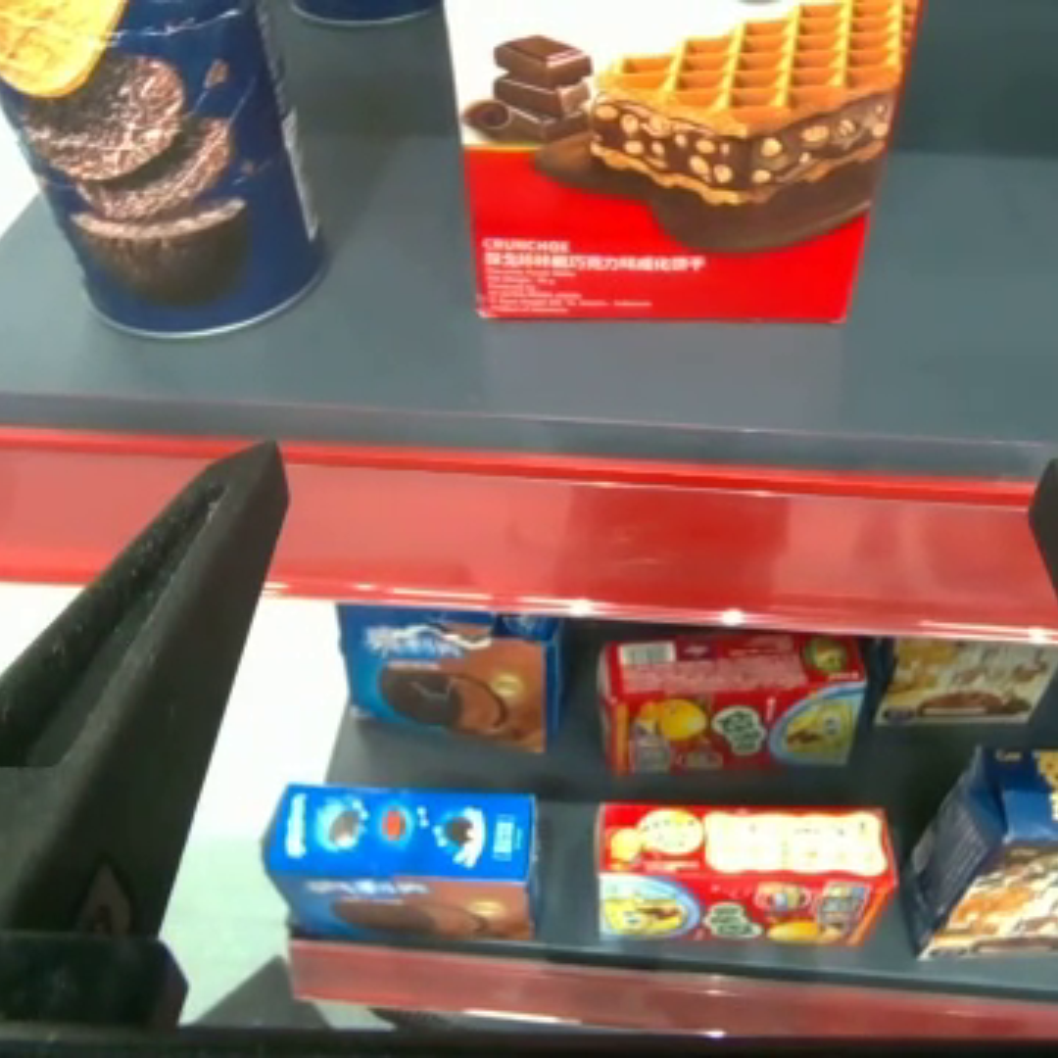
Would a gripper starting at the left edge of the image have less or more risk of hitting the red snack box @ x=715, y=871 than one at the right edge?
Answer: less
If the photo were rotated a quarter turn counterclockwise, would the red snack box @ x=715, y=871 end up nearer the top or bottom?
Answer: top
